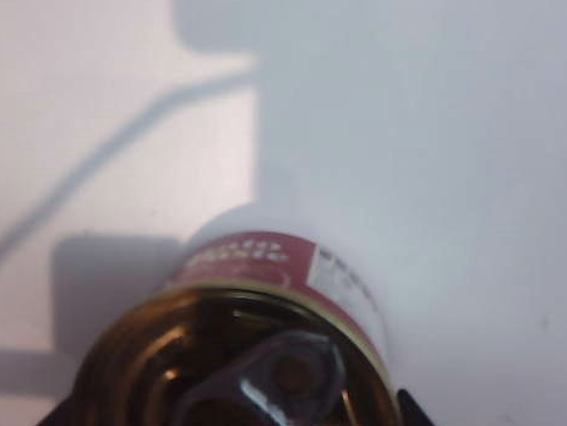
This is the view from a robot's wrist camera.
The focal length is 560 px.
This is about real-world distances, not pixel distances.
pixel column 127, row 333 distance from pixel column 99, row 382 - 9 mm
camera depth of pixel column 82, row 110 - 122 mm
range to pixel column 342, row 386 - 87 mm
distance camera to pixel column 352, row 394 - 88 mm
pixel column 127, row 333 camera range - 89 mm
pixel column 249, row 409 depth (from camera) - 87 mm
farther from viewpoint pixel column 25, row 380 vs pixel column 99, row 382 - Pixel column 25, row 380
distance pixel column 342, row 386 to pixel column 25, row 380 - 89 mm
